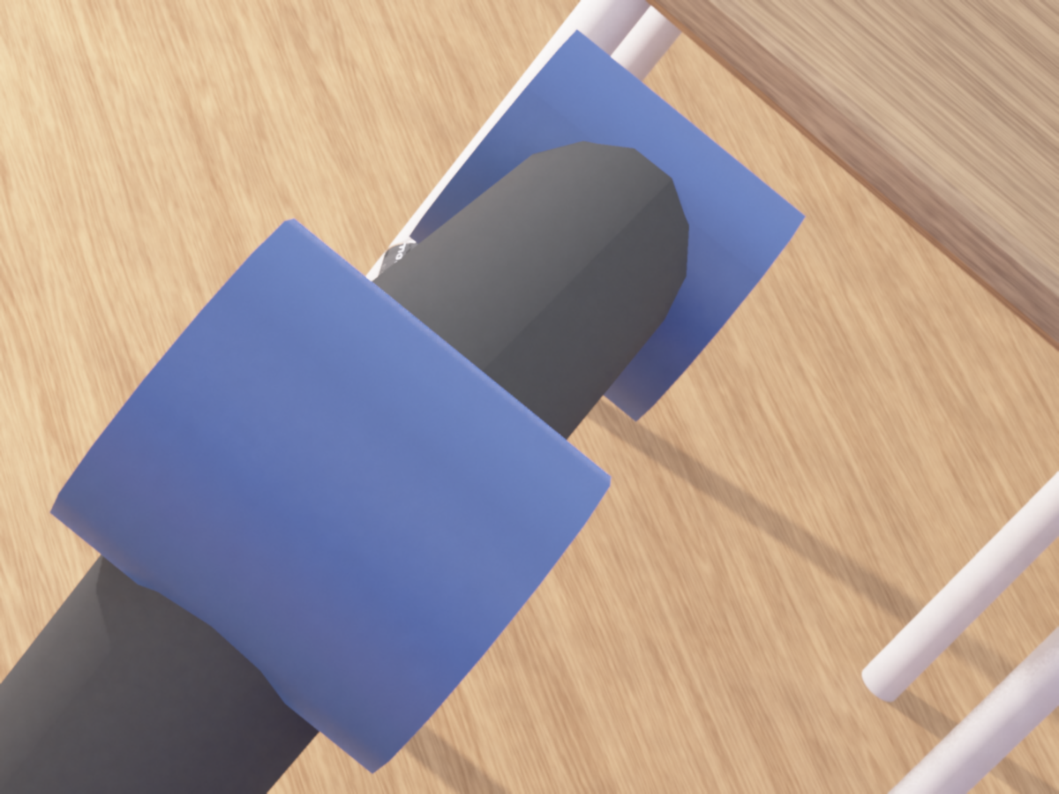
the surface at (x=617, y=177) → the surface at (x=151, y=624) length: 30.7 cm
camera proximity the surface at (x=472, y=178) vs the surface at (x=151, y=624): the surface at (x=151, y=624)
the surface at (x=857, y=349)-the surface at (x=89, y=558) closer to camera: the surface at (x=89, y=558)
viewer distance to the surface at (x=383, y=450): 74.3 cm
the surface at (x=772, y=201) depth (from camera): 108.9 cm
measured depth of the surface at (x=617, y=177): 102.9 cm
